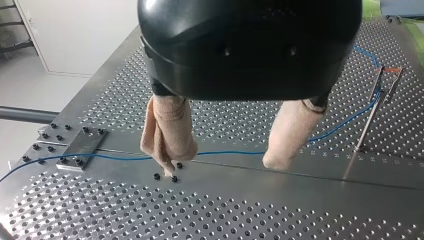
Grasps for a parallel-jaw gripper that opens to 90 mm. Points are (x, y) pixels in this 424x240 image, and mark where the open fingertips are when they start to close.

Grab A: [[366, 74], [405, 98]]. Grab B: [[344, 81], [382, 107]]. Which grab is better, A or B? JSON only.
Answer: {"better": "A", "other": "misses"}

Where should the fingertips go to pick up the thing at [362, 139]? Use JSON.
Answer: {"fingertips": [[369, 79], [402, 92]]}

